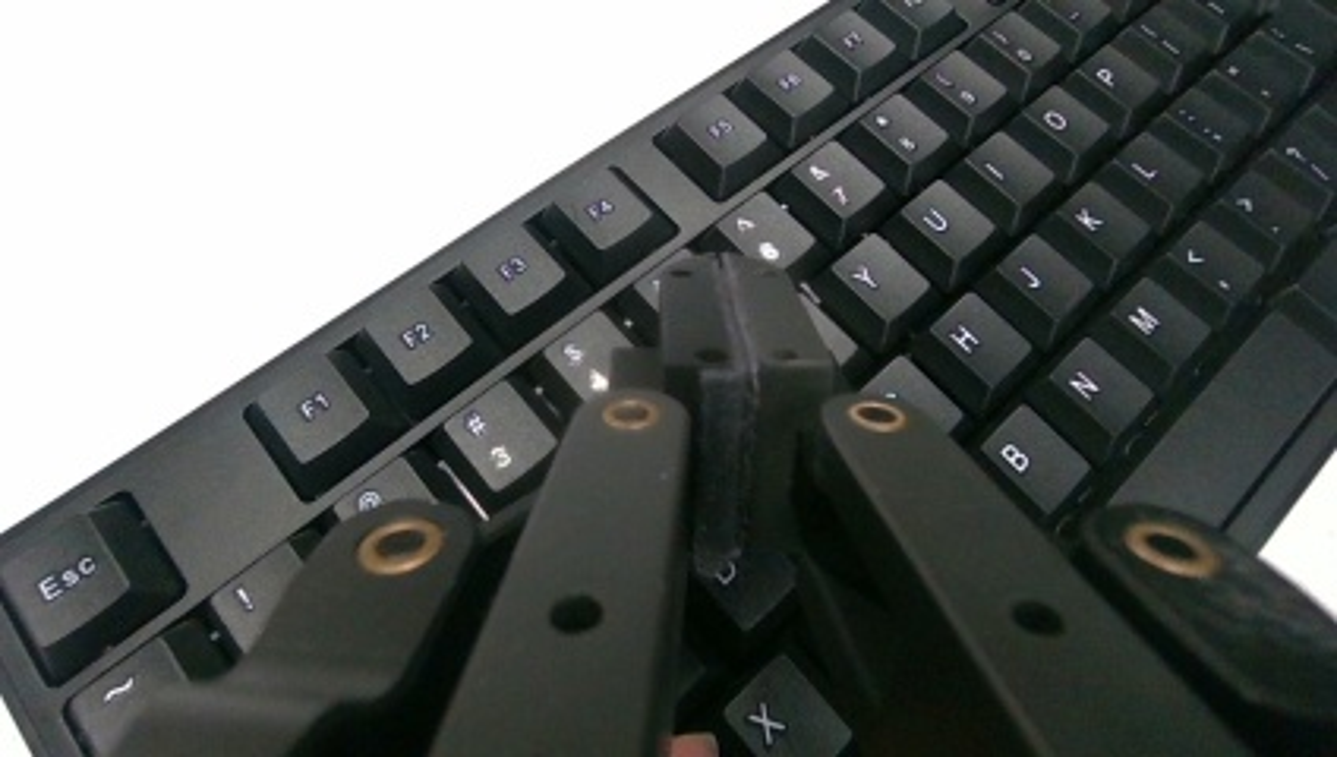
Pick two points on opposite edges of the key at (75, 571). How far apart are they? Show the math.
Actual size ≈ 1.8 cm
Opposite edges: (48, 533), (121, 636)
Size in the image = √((121 - 48)² + (636 - 533)²) = 126 px
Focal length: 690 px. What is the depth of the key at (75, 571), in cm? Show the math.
Depth = focal length · actual size / size in the image = 690 · 1.8 / 126 = 9.9 cm
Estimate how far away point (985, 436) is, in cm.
11.0
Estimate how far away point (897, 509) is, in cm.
6.2
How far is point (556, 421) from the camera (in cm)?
10.7
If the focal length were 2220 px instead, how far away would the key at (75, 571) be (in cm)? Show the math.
Depth = focal length · actual size / size in the image = 2220 · 1.8 / 126 = 31.7 cm
